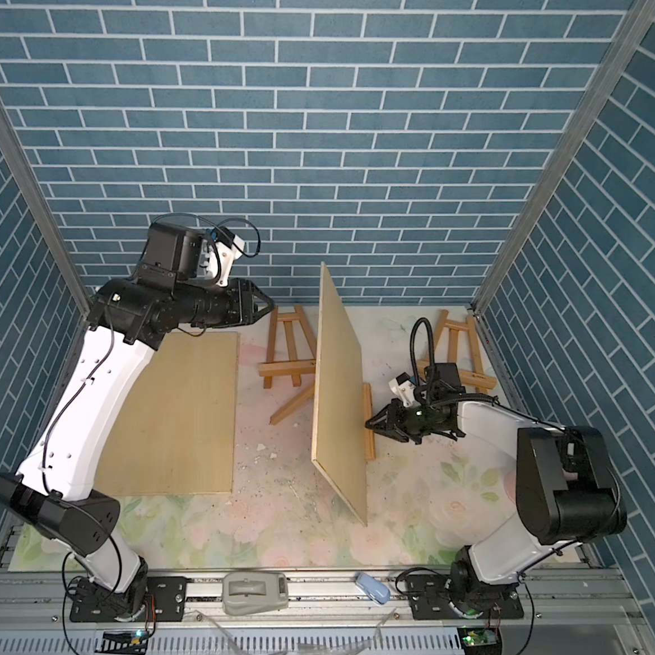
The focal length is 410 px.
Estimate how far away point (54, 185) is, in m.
0.973
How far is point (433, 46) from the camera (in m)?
0.763
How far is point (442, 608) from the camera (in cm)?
74.1
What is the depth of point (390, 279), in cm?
119.6
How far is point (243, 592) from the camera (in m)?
0.723
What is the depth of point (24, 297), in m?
0.963
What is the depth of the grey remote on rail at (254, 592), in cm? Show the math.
Real span ≈ 7.4 cm
Edges: (254, 570), (254, 613)
Span in the image = 613 − 570 = 43 px
Depth = focal length × real span ÷ span in the image = 410 × 7.4 ÷ 43 = 70.6 cm
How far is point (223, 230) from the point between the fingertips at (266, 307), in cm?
14.2
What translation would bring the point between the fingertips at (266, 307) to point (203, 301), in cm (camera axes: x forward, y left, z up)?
-11.6, 8.5, -0.1
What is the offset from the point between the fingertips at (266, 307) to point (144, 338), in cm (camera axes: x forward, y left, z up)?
-21.8, 13.4, -5.2
